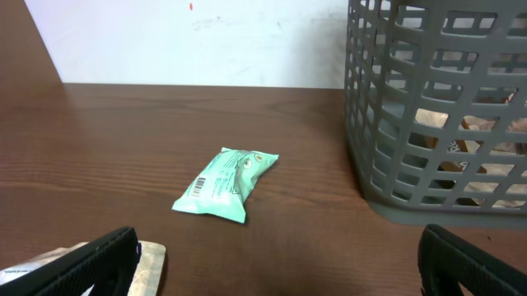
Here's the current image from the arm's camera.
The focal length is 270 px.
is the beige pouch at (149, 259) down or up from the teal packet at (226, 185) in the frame down
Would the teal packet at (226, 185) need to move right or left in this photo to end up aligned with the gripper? right
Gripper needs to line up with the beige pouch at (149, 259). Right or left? left
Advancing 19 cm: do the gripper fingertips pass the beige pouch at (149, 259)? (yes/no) Yes.
